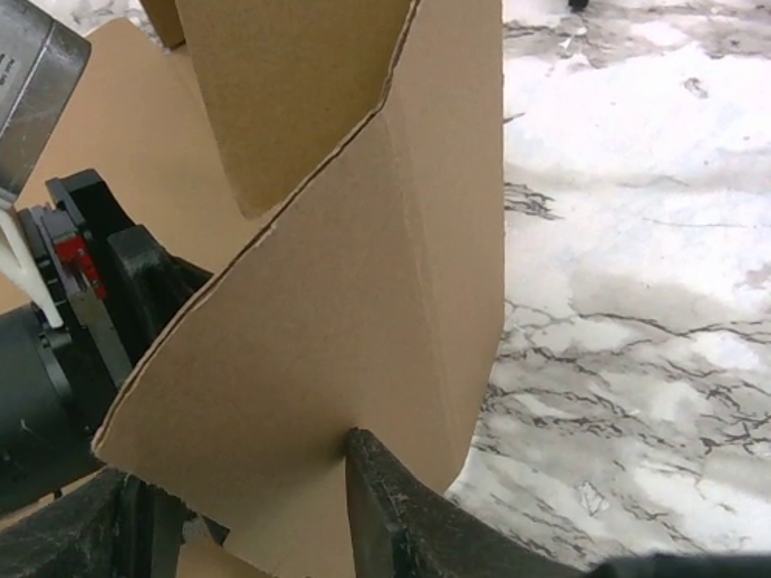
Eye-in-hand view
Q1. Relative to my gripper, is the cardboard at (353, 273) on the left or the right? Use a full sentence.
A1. In the photo, the cardboard at (353, 273) is found to the right of the gripper.

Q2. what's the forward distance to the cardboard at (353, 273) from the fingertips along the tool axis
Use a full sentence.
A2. In the pointing direction, the distance still to close between the jaws and the cardboard at (353, 273) is 1.1 centimetres.

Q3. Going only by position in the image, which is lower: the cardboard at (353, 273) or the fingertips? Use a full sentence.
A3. The fingertips are lower in the image.

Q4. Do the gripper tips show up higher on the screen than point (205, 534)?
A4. Yes.

